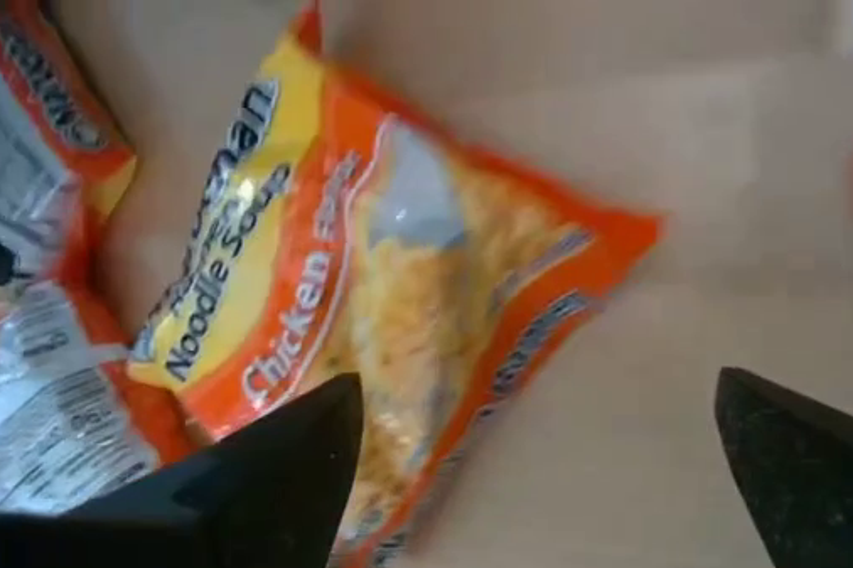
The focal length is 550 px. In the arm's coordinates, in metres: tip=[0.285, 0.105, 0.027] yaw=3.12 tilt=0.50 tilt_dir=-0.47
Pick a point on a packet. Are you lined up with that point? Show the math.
Packet: at (395, 260)
Where the gripper would land: (605, 346)
Gap right in the picture ~ -0.046 m
Gap up in the picture ~ 0.024 m
Picture right, in the arm's axes = (cos(yaw), sin(yaw)) = (cos(3.12), sin(3.12)) = (-1.000, 0.022)
Picture up, in the arm's axes = (-sin(yaw), cos(yaw)) = (-0.022, -1.000)
Move = gap right * picture right + gap up * picture up = -0.046 * (-1.000, 0.022) + 0.024 * (-0.022, -1.000) = (0.045, -0.025) m
New position = tip + move = (0.285, 0.105) + (0.045, -0.025) = (0.330, 0.080) m
Distance to move = sqrt(0.045**2 + (-0.025)**2) = 0.051 m
Lined up (within 0.02 m)? 0.051 >= 0.02, so no
